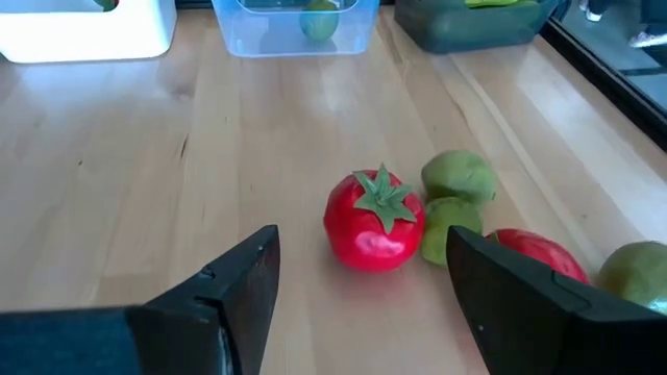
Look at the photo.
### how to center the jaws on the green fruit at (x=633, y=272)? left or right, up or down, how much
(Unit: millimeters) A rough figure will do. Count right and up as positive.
+186, -74

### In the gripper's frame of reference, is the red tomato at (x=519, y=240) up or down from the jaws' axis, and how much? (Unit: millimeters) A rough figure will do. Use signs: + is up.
-45

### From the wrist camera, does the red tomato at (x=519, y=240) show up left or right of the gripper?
right

